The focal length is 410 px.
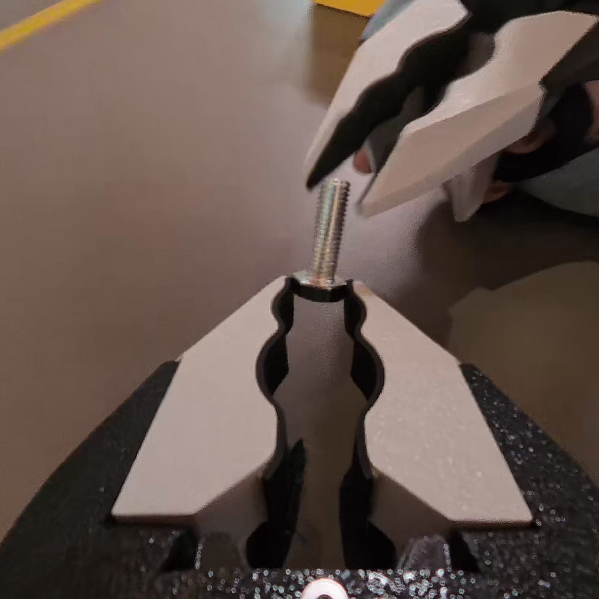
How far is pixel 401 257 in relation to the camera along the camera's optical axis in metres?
0.230

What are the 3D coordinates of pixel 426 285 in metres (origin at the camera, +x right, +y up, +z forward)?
(0.070, 0.006, 0.218)

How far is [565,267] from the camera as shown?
0.218 meters

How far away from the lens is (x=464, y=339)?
19.8 centimetres

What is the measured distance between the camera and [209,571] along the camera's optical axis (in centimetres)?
5.4

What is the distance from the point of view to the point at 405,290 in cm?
21.7

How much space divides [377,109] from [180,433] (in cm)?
12.4

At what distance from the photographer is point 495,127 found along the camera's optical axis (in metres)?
0.123

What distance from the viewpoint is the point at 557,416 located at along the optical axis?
17.3cm

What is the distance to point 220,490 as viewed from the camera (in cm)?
6.5

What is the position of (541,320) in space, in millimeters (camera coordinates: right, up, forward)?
(124, -12, 201)

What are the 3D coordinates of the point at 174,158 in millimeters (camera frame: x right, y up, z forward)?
(-84, 95, 291)

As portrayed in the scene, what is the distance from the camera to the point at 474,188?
0.522ft

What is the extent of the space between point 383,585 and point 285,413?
5.37 inches
